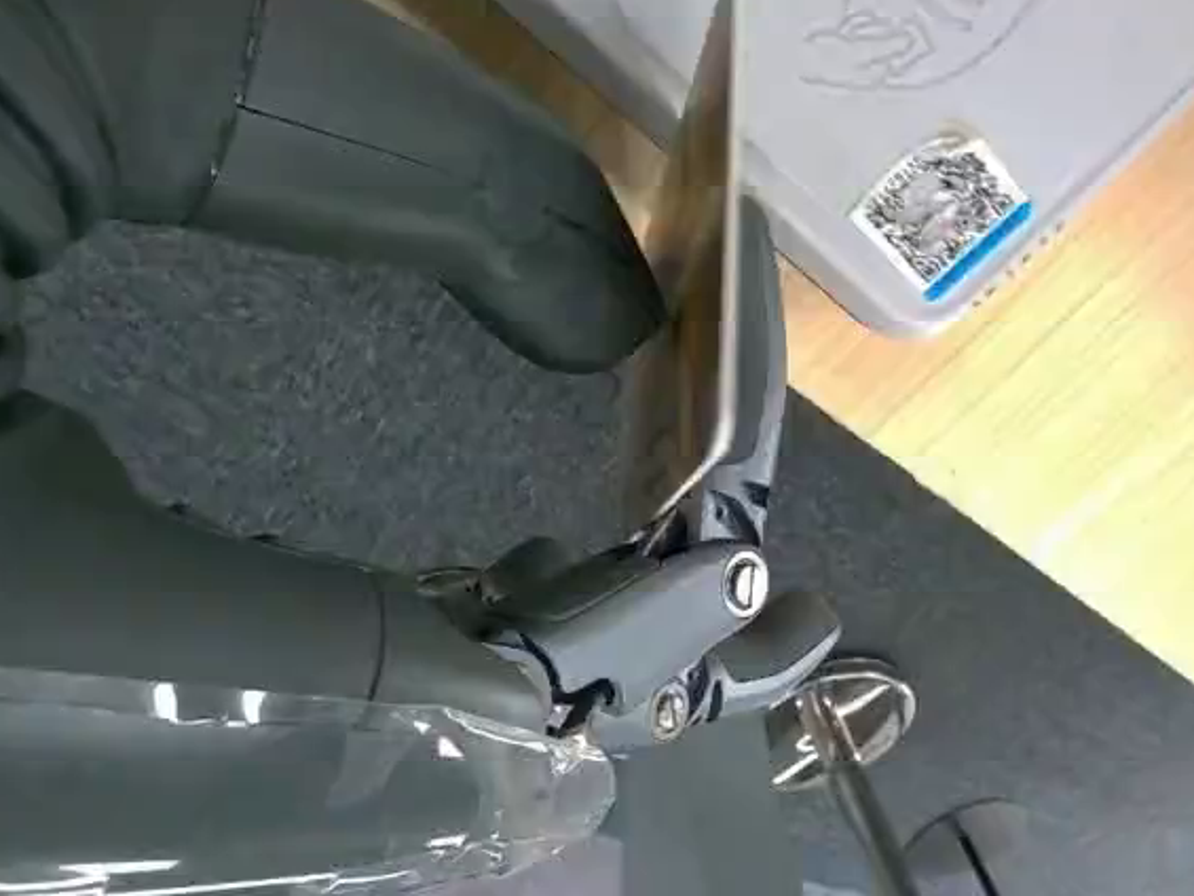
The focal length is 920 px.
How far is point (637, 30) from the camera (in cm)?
12.4
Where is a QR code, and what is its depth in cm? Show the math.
Pixel: (945, 197)
Endpoints: (889, 247), (992, 156)
Size in the image = sqrt((992 - 889)^2 + (247 - 156)^2) = 137 px
Real size ≈ 2.1 cm
Depth = focal length * real size / size in the image = 920 * 2.1 / 137 = 14.1 cm
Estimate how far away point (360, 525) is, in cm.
114.9
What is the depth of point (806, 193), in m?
0.139
